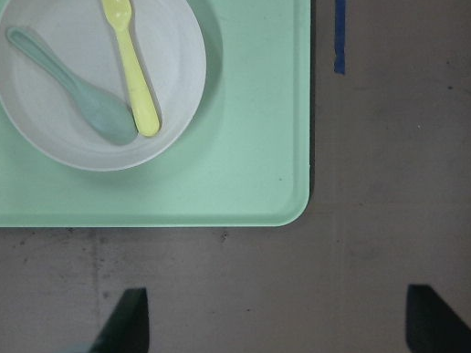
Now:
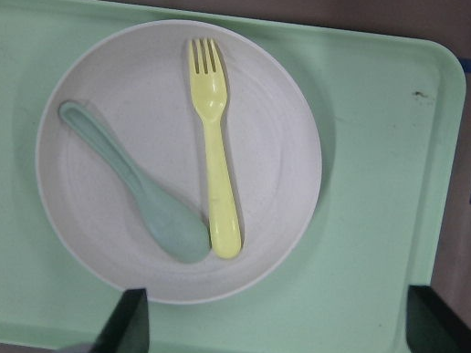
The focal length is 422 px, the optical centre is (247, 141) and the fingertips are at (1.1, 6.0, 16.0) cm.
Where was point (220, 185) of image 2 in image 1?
[135, 78]
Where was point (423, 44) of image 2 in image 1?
out of view
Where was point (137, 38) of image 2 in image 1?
out of view
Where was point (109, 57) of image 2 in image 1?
out of view
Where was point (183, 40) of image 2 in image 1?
out of view
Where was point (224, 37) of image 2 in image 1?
out of view
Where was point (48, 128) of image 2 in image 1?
[0, 50]
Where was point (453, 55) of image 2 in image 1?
out of view
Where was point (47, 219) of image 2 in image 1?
[11, 126]
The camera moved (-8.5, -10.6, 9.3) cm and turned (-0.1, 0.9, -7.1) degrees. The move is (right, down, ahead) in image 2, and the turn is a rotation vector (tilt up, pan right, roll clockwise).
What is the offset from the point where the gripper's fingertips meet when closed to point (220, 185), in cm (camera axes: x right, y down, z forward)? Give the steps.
Match in image 1: (135, 78)
Lens distortion: small
With the camera's turn undone = (135, 78) rotated by (0.1, -0.9, 7.1) degrees = (137, 63)
Disparity in y = 63 - 185 = -122 px
Pixels from centre = 63 - 141 = -78 px
Depth = (focal length * move down - pixels from centre * move ahead) / disparity = (422 * (-10.6) - (-78) * 9.3) / (-122) = (-4473.2 - (-725.4)) / (-122) = -3747.8 / (-122) = 30.7 cm
Right of the camera = (x - centre x) * depth / focal length = (220 - 247) * 30.7 / 422 = -2.0 cm
Down from the camera = (y - centre y) * depth / focal length = (185 - 141) * 30.7 / 422 = 3.2 cm
From the fingertips = (right, down, depth) - fingertips = (-2.0, 3.2, 30.7) - (1.1, 6.0, 16.0) = (-3.1, -2.8, 14.7) cm
Between the fingers? no
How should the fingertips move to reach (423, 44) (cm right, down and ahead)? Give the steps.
Match in image 1: out of view, so can't triangulate
Depth: about 30.2 cm
Right of the camera = (x - centre x) * depth / focal length = (423 - 247) * 30.2 / 422 = 12.6 cm
Down from the camera = (y - centre y) * depth / focal length = (44 - 141) * 30.2 / 422 = -6.9 cm
From the fingertips = (right, down, depth) - fingertips = (12.6, -6.9, 30.2) - (1.1, 6.0, 16.0) = (11.5, -12.9, 14.2) cm
Between the fingers? no
